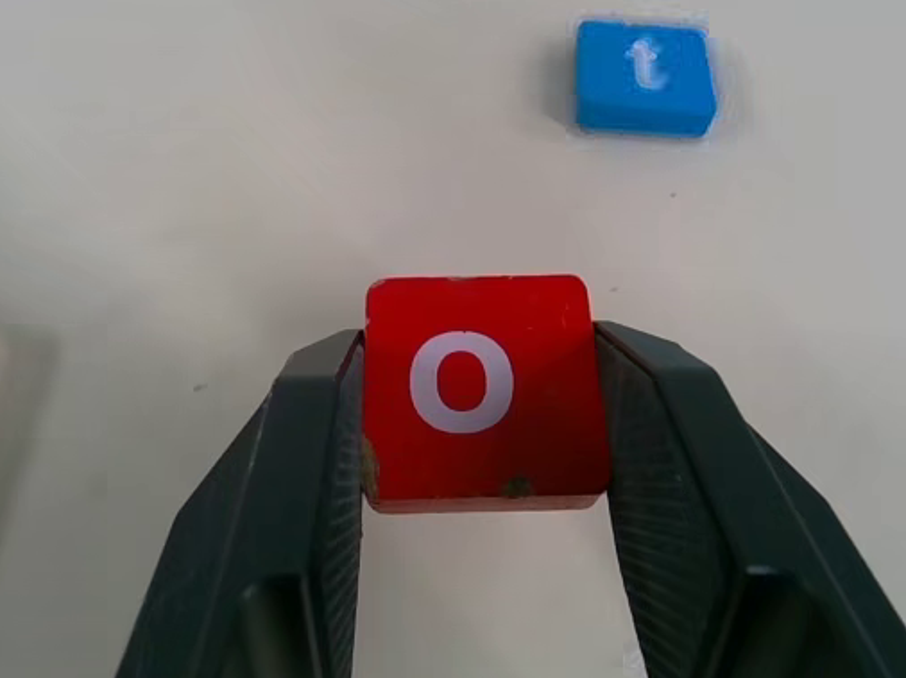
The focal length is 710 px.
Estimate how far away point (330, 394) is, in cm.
7.6
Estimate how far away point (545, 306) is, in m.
0.100
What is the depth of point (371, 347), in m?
0.099
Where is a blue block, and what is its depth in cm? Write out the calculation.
Location: (643, 81)
Edges: (577, 73), (713, 84)
Size in the image = sqrt((713 - 577)**2 + (84 - 73)**2) = 136 px
Real size ~ 3.1 cm
Distance from the camera = focal length * real size / size in the image = 710 * 3.1 / 136 = 16.2 cm
